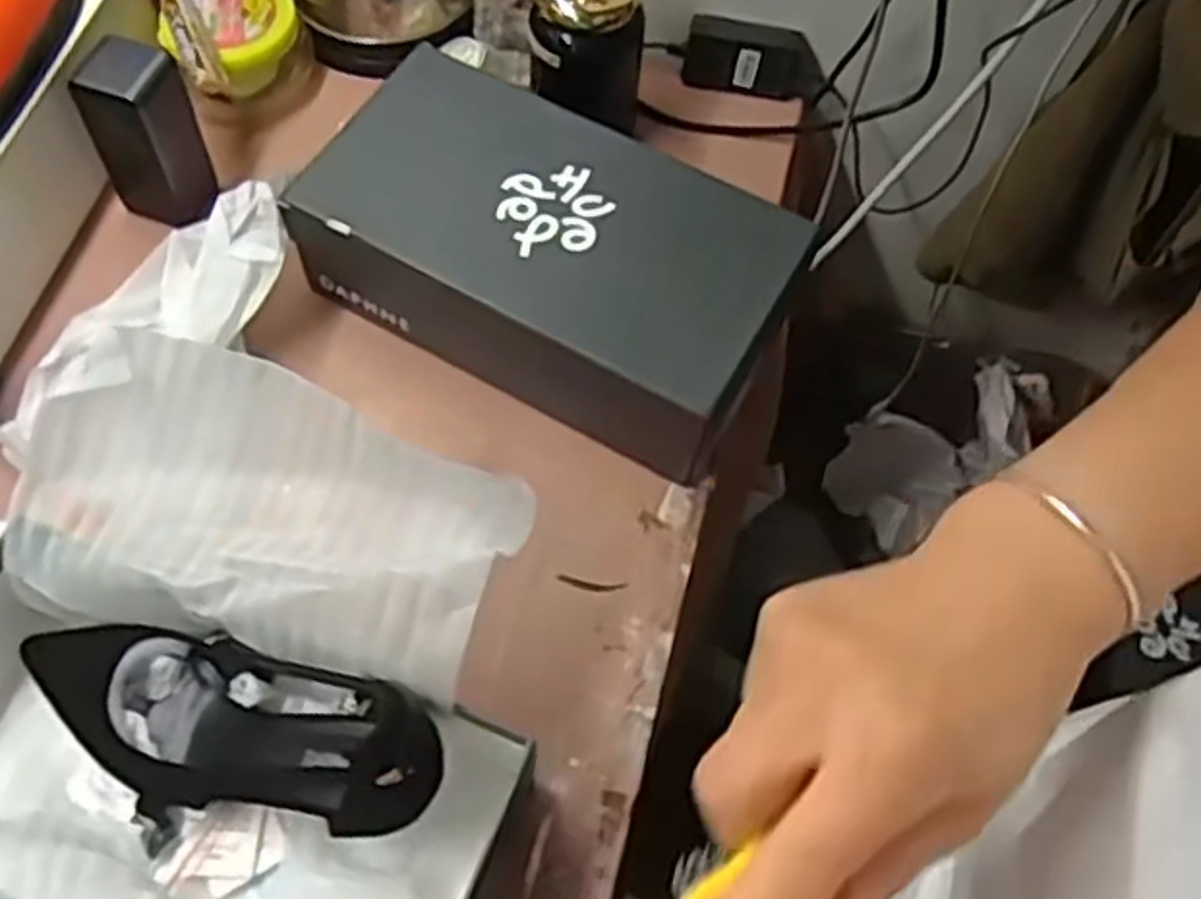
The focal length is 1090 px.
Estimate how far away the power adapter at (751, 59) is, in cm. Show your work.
Opposite edges: (682, 49), (821, 70)
Physical size ≈ 10.9 cm
Size in the image = √((821 − 682)² + (70 − 49)²) = 141 px
Depth = focal length × physical size / size in the image = 1090 × 10.9 / 141 = 84.3 cm
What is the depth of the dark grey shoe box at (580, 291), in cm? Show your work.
Opposite edges: (331, 141), (759, 360)
Physical size ≈ 30.8 cm
Size in the image = √((759 − 331)² + (360 − 141)²) = 481 px
Depth = focal length × physical size / size in the image = 1090 × 30.8 / 481 = 69.8 cm
